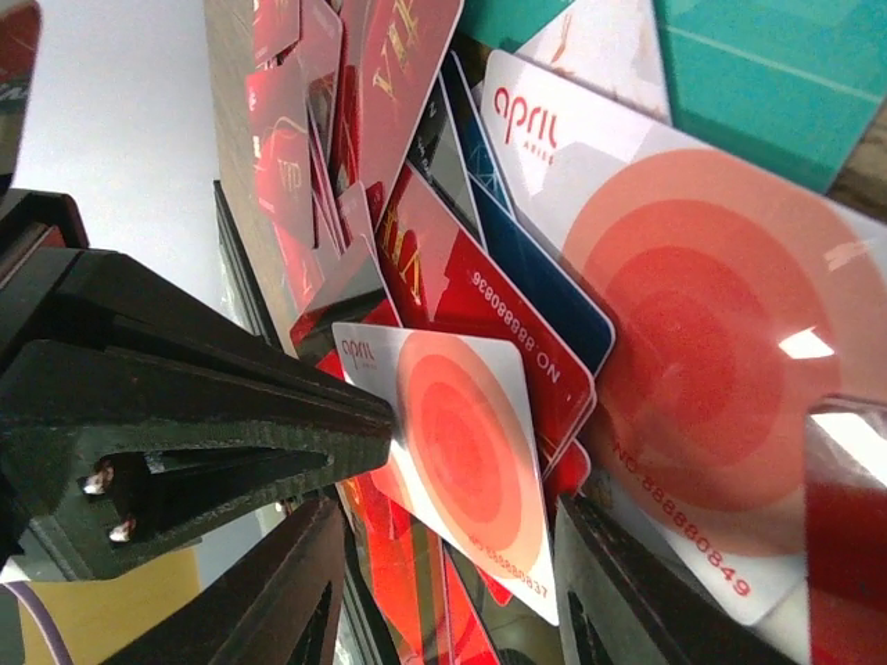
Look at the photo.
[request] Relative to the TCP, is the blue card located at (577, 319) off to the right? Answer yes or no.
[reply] Yes
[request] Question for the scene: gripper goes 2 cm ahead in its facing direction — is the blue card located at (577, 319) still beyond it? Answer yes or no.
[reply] No
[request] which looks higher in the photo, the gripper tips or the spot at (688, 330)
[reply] The spot at (688, 330)
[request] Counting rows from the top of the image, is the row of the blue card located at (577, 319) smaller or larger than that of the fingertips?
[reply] Smaller
